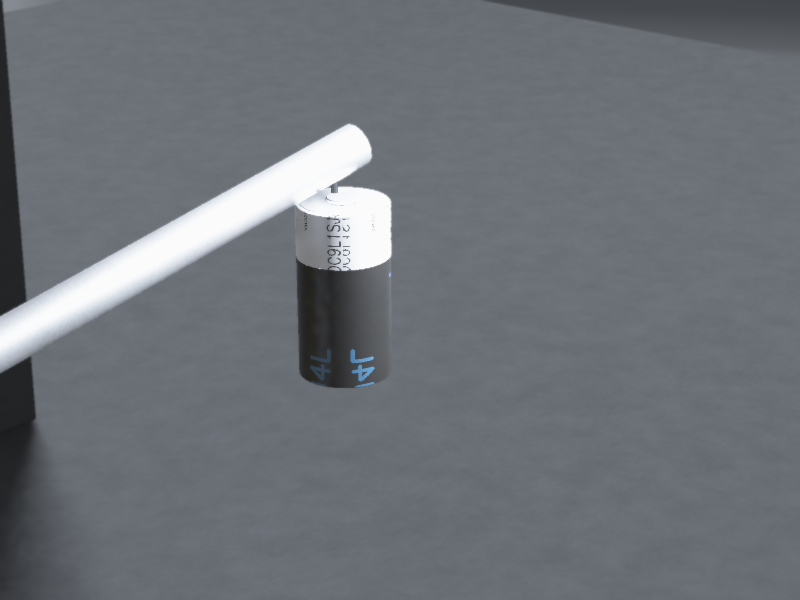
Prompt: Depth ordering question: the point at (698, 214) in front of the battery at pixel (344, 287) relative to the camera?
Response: No

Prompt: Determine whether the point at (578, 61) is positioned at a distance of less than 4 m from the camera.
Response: No

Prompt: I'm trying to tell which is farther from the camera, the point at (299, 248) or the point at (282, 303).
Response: The point at (282, 303) sits farther back.

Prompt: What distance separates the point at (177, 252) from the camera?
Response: Approximately 0.50 m.

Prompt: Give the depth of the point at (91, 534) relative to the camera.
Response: About 2.82 m from the camera.

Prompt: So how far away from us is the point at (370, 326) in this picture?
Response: Roughly 0.53 m.

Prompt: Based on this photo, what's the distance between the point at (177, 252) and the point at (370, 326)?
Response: roughly 0.06 m

